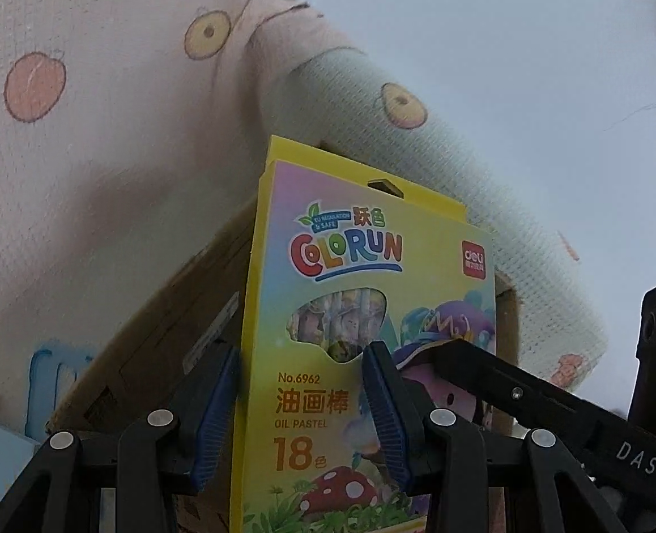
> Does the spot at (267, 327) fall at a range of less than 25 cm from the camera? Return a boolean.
true
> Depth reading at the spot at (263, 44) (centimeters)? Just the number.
33.1
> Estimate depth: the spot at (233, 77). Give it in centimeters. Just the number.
35.8
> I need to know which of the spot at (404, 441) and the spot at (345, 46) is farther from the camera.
spot at (345, 46)
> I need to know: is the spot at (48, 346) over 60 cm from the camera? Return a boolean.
false
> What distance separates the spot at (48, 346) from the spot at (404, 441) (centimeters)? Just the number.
31.3
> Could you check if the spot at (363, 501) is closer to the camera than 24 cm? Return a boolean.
true
